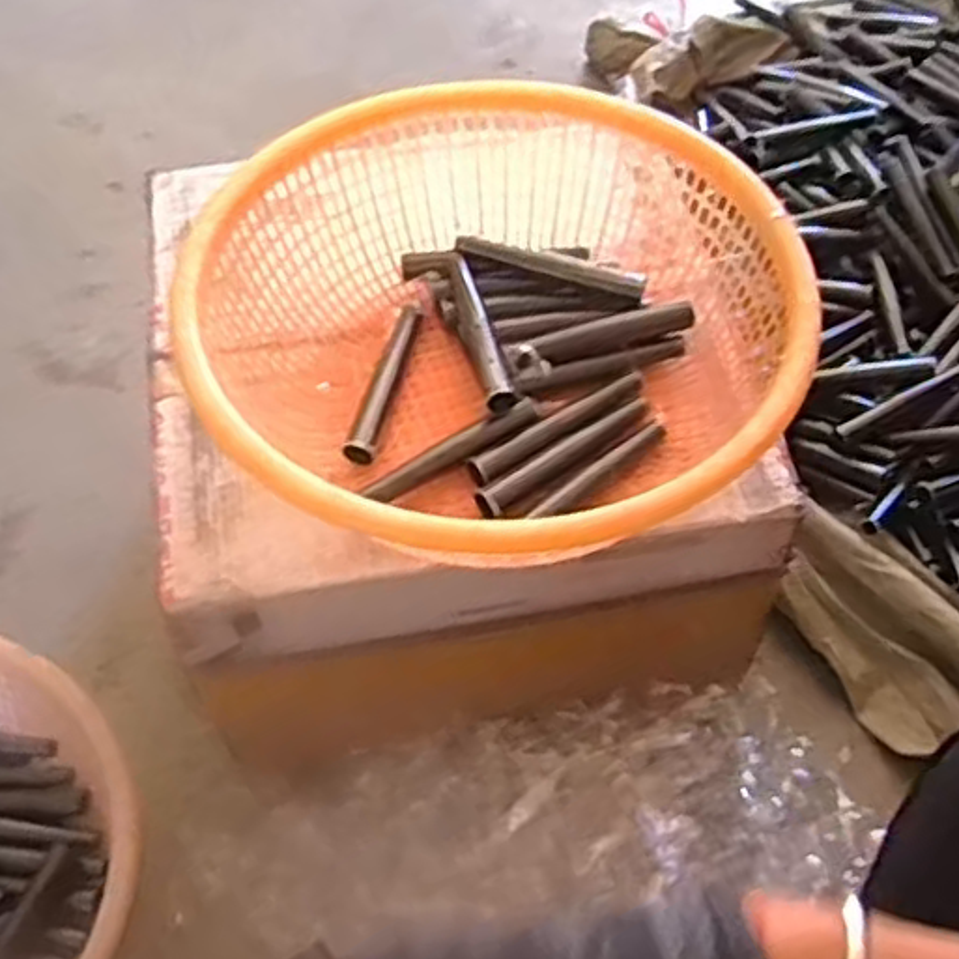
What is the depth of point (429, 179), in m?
0.68
